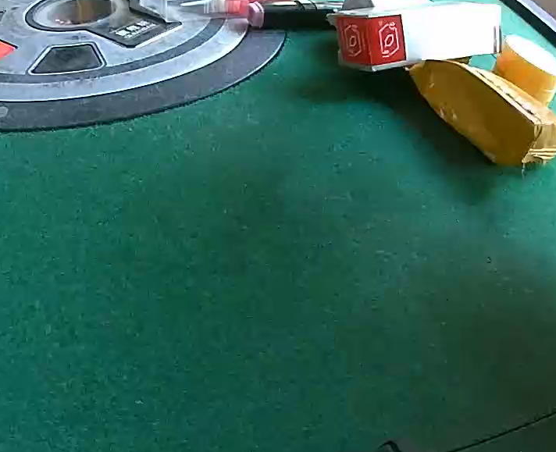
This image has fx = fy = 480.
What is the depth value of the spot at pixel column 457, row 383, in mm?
Roughly 134 millimeters
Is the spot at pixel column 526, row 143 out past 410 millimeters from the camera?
No
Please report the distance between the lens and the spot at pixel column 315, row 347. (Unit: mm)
Roughly 132 millimeters
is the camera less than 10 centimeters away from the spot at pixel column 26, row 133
No
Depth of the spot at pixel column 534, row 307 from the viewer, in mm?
Roughly 160 millimeters
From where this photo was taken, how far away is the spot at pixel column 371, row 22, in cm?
Roughly 19.9 centimeters
